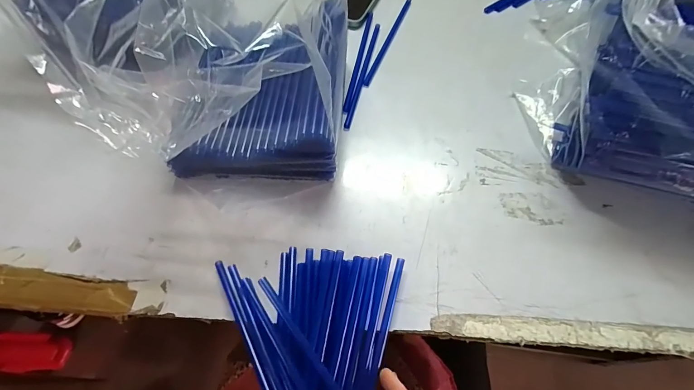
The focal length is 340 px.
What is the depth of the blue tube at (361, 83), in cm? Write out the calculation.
Edges: (377, 24), (345, 130)
Physical size ≈ 16.6 cm
Size in pixels = sqrt((377 - 345)^2 + (130 - 24)^2) = 111 px
Depth = focal length * physical size / size in pixels = 340 * 16.6 / 111 = 50.8 cm
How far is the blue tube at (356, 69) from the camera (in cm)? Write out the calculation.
Edges: (372, 12), (344, 114)
Physical size ≈ 16.2 cm
Size in pixels = sqrt((372 - 344)^2 + (114 - 12)^2) = 106 px
Depth = focal length * physical size / size in pixels = 340 * 16.2 / 106 = 52.0 cm
